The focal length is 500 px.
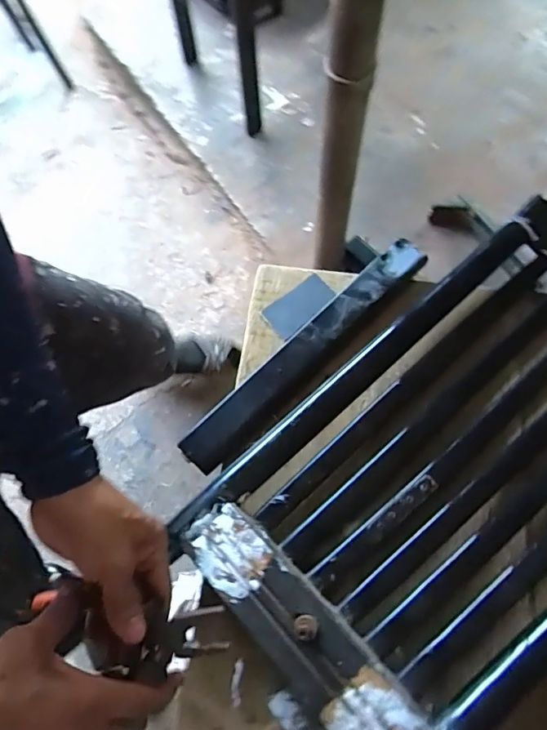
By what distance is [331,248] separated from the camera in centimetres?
109.7

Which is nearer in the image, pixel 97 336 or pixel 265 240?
pixel 97 336

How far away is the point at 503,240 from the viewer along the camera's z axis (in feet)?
2.26

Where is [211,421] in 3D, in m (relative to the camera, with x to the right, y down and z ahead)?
(-0.076, 0.070, 0.616)

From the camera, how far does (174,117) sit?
4.978 feet

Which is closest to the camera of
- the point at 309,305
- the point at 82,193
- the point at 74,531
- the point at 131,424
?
the point at 74,531

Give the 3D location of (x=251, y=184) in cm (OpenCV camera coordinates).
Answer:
(-6.2, -51.9, 142.7)

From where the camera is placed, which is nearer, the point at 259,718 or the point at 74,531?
the point at 74,531

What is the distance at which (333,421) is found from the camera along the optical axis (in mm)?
609

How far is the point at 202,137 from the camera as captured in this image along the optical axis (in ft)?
4.77

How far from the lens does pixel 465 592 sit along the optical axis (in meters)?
0.54

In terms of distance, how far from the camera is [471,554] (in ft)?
1.83

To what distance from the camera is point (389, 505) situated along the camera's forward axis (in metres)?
0.56

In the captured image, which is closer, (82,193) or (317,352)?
(317,352)

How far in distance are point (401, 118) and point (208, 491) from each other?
4.232 feet

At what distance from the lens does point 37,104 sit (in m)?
1.80

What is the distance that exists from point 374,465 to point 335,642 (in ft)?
0.64

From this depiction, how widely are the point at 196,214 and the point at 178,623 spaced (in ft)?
4.02

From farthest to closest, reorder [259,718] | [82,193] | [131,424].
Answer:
1. [82,193]
2. [131,424]
3. [259,718]

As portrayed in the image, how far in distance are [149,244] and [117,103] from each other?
67.6cm

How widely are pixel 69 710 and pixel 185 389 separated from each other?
0.86 m

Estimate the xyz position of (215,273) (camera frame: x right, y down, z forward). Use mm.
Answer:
(-153, -242, 1324)

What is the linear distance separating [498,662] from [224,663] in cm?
27.9
